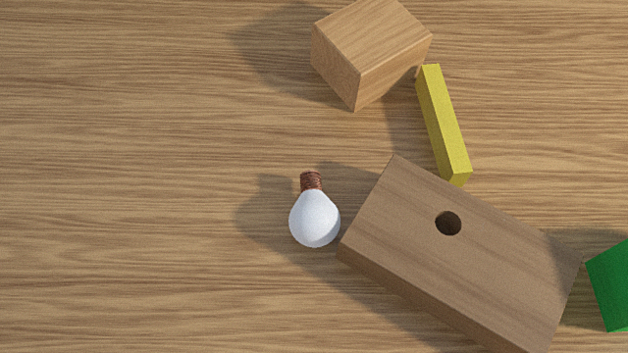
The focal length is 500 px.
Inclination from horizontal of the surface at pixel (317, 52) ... 90 deg
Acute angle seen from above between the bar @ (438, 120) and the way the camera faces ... 12 deg
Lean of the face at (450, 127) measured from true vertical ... 90 deg
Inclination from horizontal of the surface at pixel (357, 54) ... 0 deg
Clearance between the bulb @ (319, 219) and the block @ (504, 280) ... 0.2 in
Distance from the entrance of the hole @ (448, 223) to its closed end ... 0.9 in
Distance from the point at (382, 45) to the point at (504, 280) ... 6.6 in
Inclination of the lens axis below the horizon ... 64 deg
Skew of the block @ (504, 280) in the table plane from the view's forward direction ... 63 deg
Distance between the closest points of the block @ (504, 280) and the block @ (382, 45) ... 2.1 in
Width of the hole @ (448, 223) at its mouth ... 0.6 in
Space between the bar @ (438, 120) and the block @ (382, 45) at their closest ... 0.2 in
